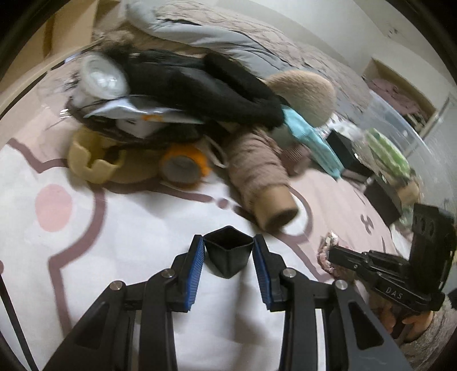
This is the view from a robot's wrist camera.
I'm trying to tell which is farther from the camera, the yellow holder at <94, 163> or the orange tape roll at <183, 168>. The orange tape roll.
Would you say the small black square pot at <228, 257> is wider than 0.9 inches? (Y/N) Y.
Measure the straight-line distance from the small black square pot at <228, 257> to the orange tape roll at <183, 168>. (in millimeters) 86 millimeters.
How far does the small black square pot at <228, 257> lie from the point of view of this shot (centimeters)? 10.9 centimeters.
